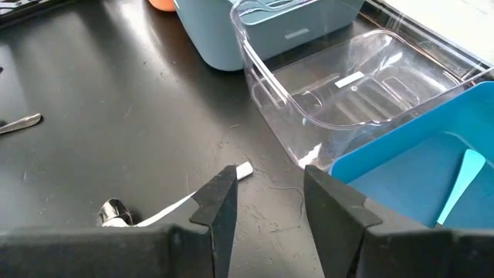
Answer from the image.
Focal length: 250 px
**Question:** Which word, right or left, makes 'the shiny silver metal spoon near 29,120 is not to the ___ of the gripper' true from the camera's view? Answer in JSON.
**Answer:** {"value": "right"}

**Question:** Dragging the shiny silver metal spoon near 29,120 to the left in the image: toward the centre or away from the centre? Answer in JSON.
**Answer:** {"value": "away from the centre"}

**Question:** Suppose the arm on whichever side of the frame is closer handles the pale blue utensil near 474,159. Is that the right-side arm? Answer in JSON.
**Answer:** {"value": "yes"}

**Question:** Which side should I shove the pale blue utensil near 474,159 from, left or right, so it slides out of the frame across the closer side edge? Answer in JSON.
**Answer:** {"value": "left"}

